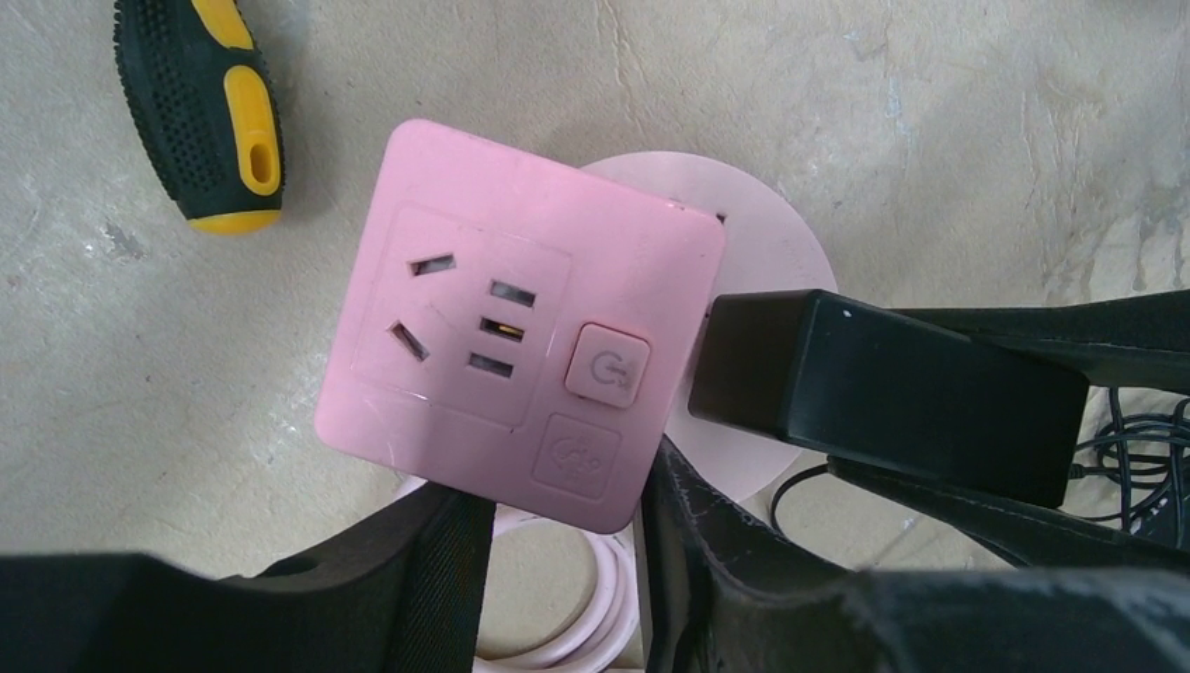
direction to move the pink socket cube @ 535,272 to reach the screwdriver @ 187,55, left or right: left
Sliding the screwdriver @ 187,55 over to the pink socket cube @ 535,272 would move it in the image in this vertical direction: down.
